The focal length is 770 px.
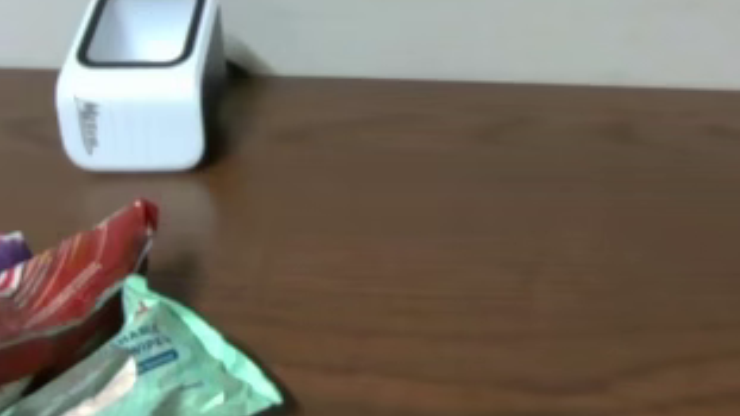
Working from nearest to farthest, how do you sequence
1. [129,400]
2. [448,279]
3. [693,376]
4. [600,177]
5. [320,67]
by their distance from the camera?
[129,400], [693,376], [448,279], [600,177], [320,67]

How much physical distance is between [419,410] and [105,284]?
0.133m

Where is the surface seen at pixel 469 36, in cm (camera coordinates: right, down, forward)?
(7.7, -13.1, 58.3)

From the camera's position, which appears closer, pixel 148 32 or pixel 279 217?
pixel 279 217

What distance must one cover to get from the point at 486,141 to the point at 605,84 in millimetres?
140

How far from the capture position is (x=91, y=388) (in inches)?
10.86

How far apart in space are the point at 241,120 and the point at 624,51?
0.290 m

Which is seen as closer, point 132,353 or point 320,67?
point 132,353

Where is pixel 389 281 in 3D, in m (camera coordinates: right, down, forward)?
(0.010, 0.037, 0.390)

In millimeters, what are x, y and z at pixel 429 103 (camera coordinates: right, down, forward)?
(45, -77, 568)

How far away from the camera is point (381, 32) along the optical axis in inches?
23.24

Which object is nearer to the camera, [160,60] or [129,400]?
[129,400]

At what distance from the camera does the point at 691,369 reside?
327 millimetres

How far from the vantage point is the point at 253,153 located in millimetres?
510

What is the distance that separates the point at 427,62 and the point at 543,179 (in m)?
0.172

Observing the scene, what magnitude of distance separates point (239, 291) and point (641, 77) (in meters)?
0.365

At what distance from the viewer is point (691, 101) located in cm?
56.0

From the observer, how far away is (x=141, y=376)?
0.920 ft

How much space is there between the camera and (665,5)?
21.66 inches

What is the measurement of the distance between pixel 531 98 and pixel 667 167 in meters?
0.129

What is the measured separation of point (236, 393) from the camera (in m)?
0.296

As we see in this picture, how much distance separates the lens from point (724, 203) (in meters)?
0.439

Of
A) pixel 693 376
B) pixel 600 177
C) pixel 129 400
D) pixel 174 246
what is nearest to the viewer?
pixel 129 400
